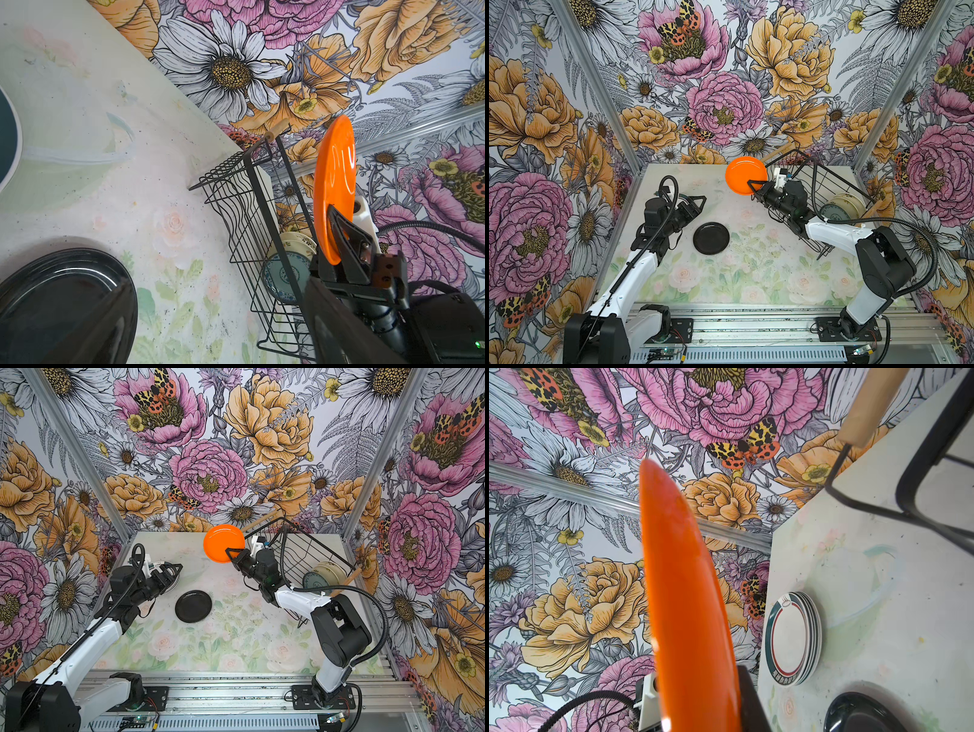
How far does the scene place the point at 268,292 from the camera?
0.625 m

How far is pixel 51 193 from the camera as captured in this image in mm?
213

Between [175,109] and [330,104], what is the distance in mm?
455

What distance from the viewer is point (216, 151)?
578mm

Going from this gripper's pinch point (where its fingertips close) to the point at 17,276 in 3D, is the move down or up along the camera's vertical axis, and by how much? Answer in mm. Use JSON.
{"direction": "down", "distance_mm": 30}

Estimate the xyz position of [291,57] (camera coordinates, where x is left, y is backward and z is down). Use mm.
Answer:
(-110, -482, -269)

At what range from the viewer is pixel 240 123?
65.0cm

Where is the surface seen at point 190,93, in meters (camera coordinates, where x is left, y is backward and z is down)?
(0.141, -0.523, -0.222)

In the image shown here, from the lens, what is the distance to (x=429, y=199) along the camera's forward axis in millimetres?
729

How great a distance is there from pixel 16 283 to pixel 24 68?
9.12 inches

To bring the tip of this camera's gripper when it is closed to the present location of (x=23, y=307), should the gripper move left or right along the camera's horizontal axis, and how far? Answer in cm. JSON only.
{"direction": "left", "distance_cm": 18.7}

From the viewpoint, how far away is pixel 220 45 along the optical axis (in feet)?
1.414

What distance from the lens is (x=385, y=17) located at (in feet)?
1.451

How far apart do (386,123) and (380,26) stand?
0.378 m

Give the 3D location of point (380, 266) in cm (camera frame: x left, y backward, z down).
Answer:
(-15.4, -25.4, 8.9)

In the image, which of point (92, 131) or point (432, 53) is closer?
point (92, 131)

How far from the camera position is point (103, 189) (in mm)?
268

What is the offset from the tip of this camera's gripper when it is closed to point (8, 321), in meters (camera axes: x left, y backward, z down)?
(0.189, -0.062, 0.064)

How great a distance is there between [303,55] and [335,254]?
0.425m

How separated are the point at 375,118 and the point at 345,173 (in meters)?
0.585

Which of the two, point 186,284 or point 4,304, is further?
point 186,284

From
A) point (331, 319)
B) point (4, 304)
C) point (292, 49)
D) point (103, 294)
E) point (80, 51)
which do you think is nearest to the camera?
point (331, 319)

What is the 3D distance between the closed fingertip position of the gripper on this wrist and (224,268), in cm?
39.6

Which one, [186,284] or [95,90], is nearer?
[95,90]

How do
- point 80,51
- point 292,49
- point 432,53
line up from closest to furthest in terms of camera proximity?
point 80,51 < point 292,49 < point 432,53

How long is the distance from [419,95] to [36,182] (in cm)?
90.1

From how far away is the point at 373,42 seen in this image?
48.6 cm
